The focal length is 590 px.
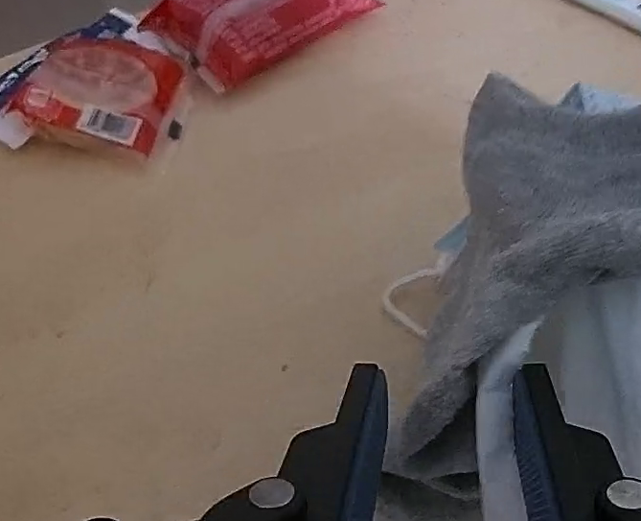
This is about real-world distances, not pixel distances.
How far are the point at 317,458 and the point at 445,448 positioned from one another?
49mm

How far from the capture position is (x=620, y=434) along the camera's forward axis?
0.118 meters

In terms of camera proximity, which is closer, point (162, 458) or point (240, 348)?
point (162, 458)

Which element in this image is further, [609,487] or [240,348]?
[240,348]

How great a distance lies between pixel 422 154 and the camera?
10.13 inches

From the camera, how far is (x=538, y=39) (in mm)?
342

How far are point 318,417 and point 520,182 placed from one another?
3.66 inches

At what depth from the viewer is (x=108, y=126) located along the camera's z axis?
24.6 centimetres

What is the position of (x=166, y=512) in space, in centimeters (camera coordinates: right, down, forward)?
(-4.6, 7.1, 15.4)

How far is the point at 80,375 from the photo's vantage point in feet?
0.596

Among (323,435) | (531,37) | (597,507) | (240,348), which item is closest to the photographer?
(597,507)

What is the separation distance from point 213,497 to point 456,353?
3.32 inches

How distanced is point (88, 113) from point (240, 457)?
16.5cm

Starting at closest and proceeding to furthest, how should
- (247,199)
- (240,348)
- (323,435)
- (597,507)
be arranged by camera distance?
(597,507), (323,435), (240,348), (247,199)

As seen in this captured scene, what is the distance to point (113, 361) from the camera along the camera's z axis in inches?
7.31

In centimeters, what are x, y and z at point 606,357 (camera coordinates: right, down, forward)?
(6.3, 2.3, 12.0)

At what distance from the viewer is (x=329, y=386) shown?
0.182 metres

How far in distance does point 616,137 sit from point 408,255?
0.107m

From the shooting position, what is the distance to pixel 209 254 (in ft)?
0.712

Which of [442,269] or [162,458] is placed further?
[442,269]

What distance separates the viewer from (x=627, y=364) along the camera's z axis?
4.60 inches

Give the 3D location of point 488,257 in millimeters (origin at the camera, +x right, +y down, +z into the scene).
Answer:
(37, 0, 127)

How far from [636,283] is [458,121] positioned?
0.176 meters
